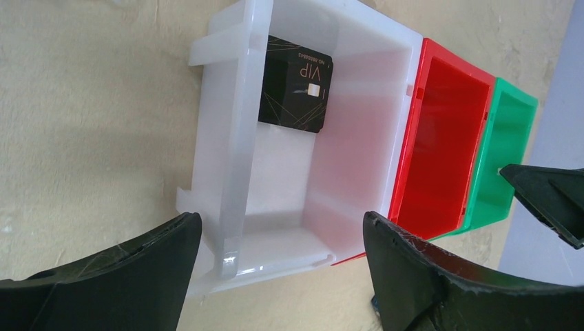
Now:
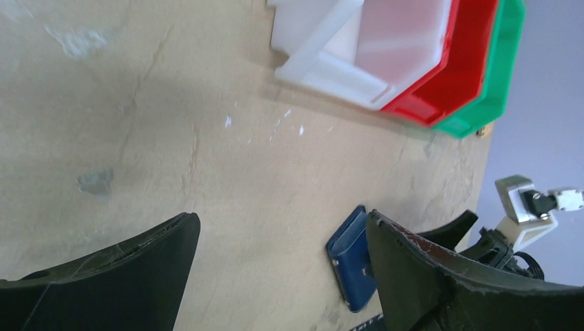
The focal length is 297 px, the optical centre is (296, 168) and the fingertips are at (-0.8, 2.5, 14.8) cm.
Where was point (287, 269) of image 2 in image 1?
out of view
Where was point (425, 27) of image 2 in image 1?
[366, 197]
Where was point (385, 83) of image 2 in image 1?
[326, 251]
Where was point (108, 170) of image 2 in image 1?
out of view
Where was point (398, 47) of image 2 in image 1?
[341, 208]
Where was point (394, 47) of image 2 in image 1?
[337, 207]
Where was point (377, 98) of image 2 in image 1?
[320, 264]
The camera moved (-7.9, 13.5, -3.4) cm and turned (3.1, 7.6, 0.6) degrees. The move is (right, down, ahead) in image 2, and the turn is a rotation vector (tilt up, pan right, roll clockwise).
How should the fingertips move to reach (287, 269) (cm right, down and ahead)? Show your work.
In image 1: out of view, so can't triangulate
Depth ≈ 27.0 cm
Right of the camera = (x - centre x) × depth / focal length = (287 - 296) × 27.0 / 297 = -0.8 cm
Down from the camera = (y - centre y) × depth / focal length = (269 - 168) × 27.0 / 297 = 9.2 cm
Offset = (right, down, depth) - fingertips = (-0.8, 9.2, 27.0) - (-0.8, 2.5, 14.8) = (0.0, 6.7, 12.2) cm
Would the fingertips close on that exact spot? no
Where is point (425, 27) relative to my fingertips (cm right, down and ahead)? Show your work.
In image 1: (366, 197)
Lens distortion: small
Corrected for the turn = (366, 197) rotated by (-3.1, -7.6, -0.6) degrees = (326, 212)
Parallax in y = 212 - 27 = 185 px
Pixels from centre = 212 - 168 = 44 px
Depth = (focal length × move down - pixels from centre × move ahead) / parallax = (297 × 13.5 - 44 × (-3.4)) / 185 = (4009.5 - (-149.6)) / 185 = 4159.1 / 185 = 22.5 cm
Right of the camera = (x - centre x) × depth / focal length = (425 - 296) × 22.5 / 297 = 9.8 cm
Down from the camera = (y - centre y) × depth / focal length = (27 - 168) × 22.5 / 297 = -10.7 cm
Offset = (right, down, depth) - fingertips = (9.8, -10.7, 22.5) - (-0.8, 2.5, 14.8) = (10.6, -13.2, 7.7) cm
Would the fingertips close on that exact spot? no
